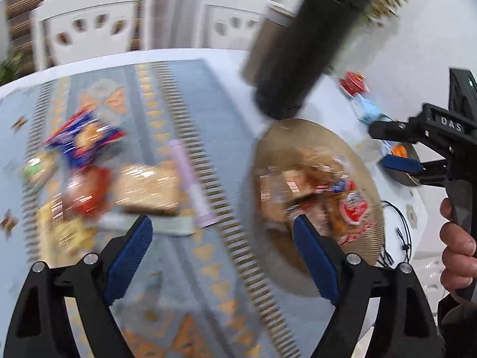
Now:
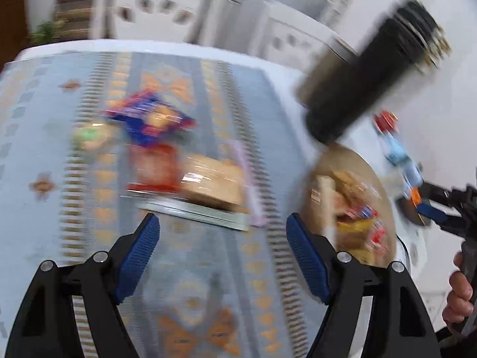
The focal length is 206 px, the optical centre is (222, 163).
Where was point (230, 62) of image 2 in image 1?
[166, 60]
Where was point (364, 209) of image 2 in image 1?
[336, 183]
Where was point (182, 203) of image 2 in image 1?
[122, 218]
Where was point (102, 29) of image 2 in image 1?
[46, 59]
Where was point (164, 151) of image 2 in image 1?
[97, 168]
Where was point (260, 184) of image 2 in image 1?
[205, 181]
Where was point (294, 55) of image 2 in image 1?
[240, 36]
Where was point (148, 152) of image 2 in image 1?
[82, 173]
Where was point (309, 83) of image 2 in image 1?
[253, 61]
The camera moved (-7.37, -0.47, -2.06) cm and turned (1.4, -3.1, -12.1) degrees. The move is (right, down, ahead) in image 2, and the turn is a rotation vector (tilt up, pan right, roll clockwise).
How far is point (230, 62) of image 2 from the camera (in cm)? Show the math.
Same point in image 1: (166, 60)
Lens distortion: too large to triangulate
Depth ~ 47.1 cm
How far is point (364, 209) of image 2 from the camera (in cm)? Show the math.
Same point in image 1: (336, 183)
Lens distortion: too large to triangulate
Depth ~ 28.3 cm
